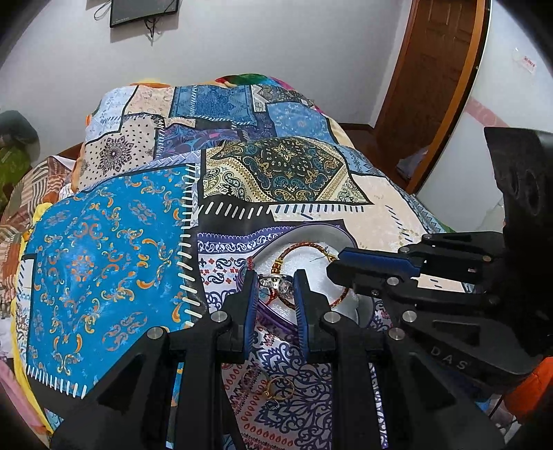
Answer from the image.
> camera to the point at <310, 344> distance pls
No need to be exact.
0.07 metres
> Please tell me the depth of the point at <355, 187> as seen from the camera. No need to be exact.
0.31 metres
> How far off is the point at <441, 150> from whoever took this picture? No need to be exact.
0.89 metres
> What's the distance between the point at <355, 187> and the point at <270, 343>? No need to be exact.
0.26 metres
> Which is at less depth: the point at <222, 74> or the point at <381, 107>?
The point at <222, 74>
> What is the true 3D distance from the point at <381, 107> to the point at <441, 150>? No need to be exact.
1.13 metres
